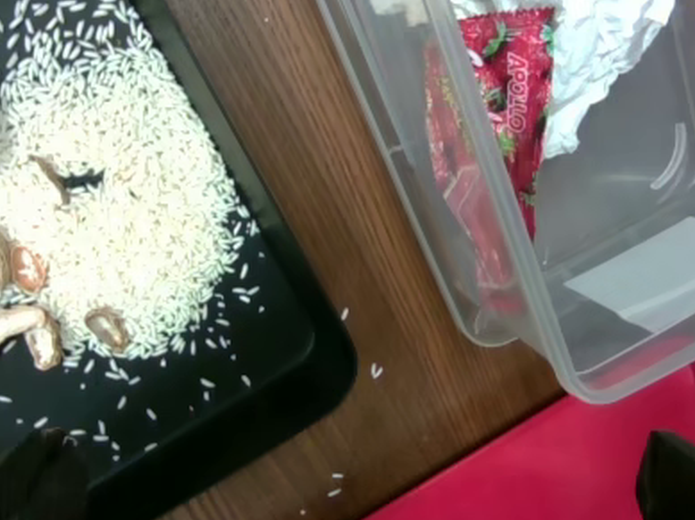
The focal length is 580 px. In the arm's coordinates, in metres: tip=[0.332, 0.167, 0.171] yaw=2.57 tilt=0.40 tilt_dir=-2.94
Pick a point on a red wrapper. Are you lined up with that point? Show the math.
Red wrapper: pixel (506, 36)
Going straight down, the gripper lands at: (247, 260)
Gap right in the image ≈ 0.112 m
Gap up in the image ≈ 0.099 m
Image right, in the arm's axes = (cos(yaw), sin(yaw)) = (cos(2.57), sin(2.57)) = (-0.841, 0.541)
Image up, in the arm's axes = (-sin(yaw), cos(yaw)) = (-0.541, -0.841)
Move = gap right × image right + gap up × image up = 0.112 × (-0.841, 0.541) + 0.099 × (-0.541, -0.841) = (-0.148, -0.023) m
New position = tip + move = (0.332, 0.167) + (-0.148, -0.023) = (0.184, 0.144) m
Length of the move = √((-0.148)² + (-0.023)²) = 0.150 m
Lined up (within 0.02 m)? 0.150 ≥ 0.02, so no
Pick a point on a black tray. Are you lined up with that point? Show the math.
Black tray: pixel (215, 431)
Going straight down, the gripper lands at: (247, 260)
Gap right in the image ≈ -0.018 m
Gap up in the image ≈ -0.082 m
Image right, in the arm's axes = (cos(yaw), sin(yaw)) = (cos(2.57), sin(2.57)) = (-0.841, 0.541)
Image up, in the arm's axes = (-sin(yaw), cos(yaw)) = (-0.541, -0.841)
Move = gap right × image right + gap up × image up = -0.018 × (-0.841, 0.541) + (-0.082) × (-0.541, -0.841) = (0.060, 0.059) m
New position = tip + move = (0.332, 0.167) + (0.060, 0.059) = (0.392, 0.226) m
Length of the move = √(0.060² + 0.059²) = 0.084 m
Lined up (within 0.02 m)? 0.084 ≥ 0.02, so no
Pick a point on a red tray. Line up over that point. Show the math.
Red tray: pixel (529, 510)
Going straight down, the gripper lands at: (247, 260)
Gap right in the image ≈ 0.163 m
Gap up in the image ≈ -0.161 m
Image right, in the arm's axes = (cos(yaw), sin(yaw)) = (cos(2.57), sin(2.57)) = (-0.841, 0.541)
Image up, in the arm's axes = (-sin(yaw), cos(yaw)) = (-0.541, -0.841)
Move = gap right × image right + gap up × image up = 0.163 × (-0.841, 0.541) + (-0.161) × (-0.541, -0.841) = (-0.050, 0.224) m
New position = tip + move = (0.332, 0.167) + (-0.050, 0.224) = (0.282, 0.391) m
Length of the move = √((-0.050)² + 0.224²) = 0.230 m
Lined up before the move (within 0.02 m)? 0.230 ≥ 0.02, so no
